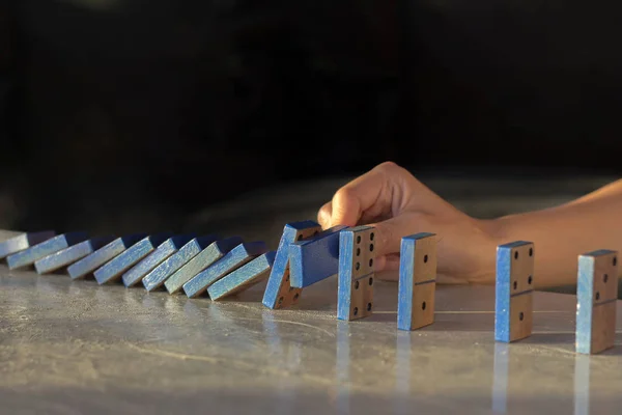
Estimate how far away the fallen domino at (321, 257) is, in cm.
81.8
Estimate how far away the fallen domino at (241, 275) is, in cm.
85.6
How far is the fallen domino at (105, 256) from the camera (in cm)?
93.0
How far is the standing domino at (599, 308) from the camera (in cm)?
75.1
